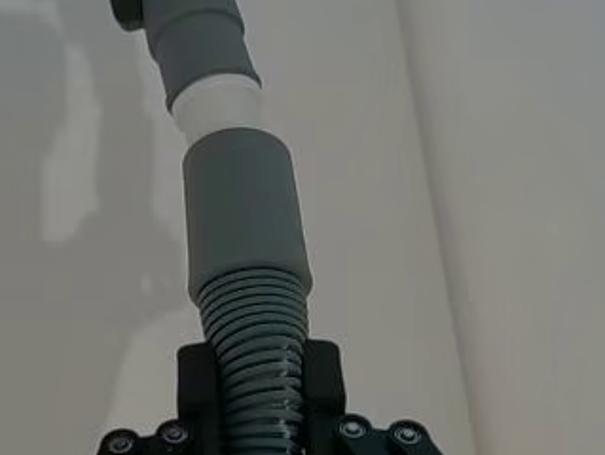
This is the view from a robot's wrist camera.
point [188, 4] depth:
19 centimeters
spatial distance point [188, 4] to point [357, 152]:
27 centimeters
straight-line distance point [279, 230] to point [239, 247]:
1 centimeter
